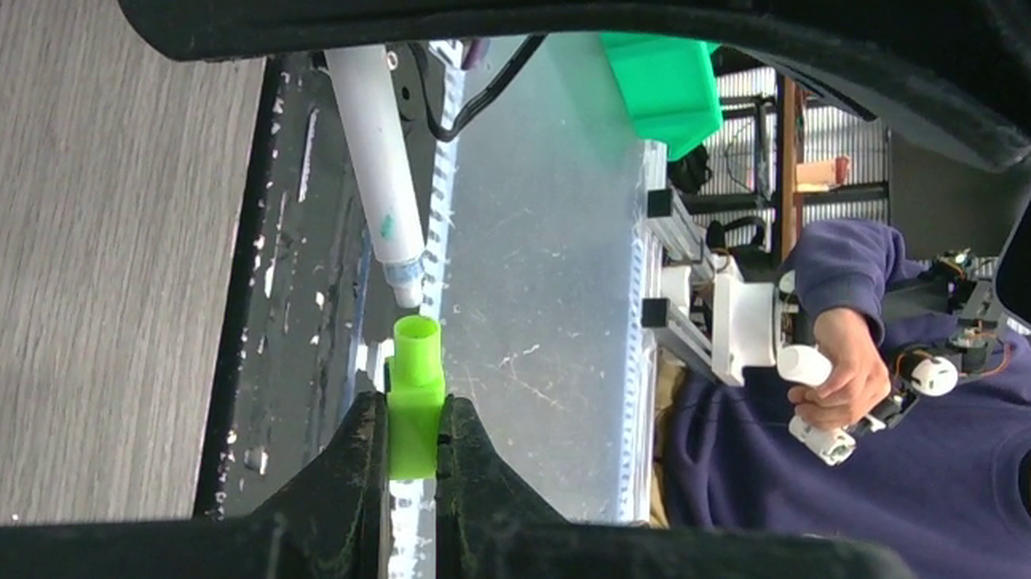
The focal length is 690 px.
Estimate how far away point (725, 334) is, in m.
0.882
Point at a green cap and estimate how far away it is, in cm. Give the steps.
Pixel: (417, 393)
Endpoints: (387, 397), (444, 397)
Size in the image = 444 - 387 = 57 px
Actual size ≈ 1.1 cm
Distance = focal length · actual size / size in the image = 690 · 1.1 / 57 = 13.3 cm
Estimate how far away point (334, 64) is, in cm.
10.5
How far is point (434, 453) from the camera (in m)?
0.104
